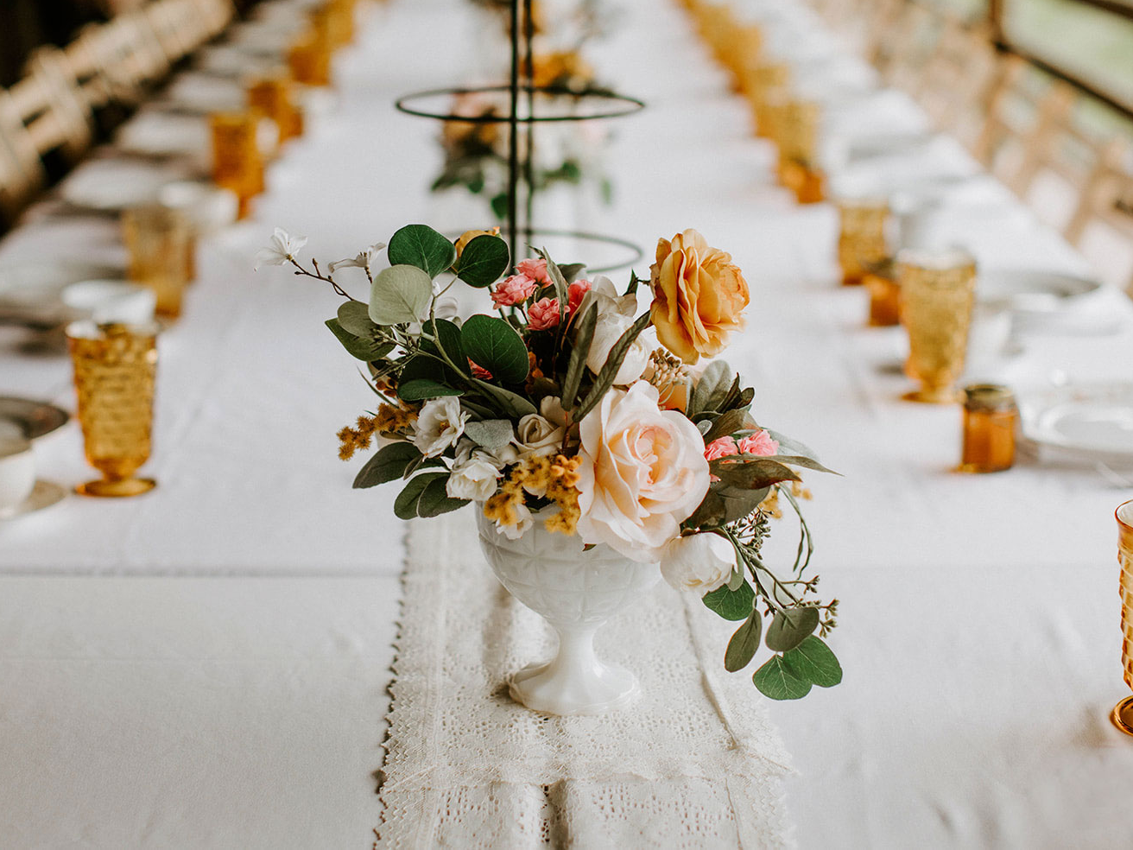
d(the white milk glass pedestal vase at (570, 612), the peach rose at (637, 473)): 0.16 meters
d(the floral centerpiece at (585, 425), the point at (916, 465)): 0.67 meters
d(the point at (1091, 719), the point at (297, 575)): 0.61 meters
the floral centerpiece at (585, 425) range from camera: 1.28 meters
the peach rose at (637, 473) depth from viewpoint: 1.26 meters
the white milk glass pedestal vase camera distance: 1.39 meters
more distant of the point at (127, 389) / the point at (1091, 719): the point at (127, 389)
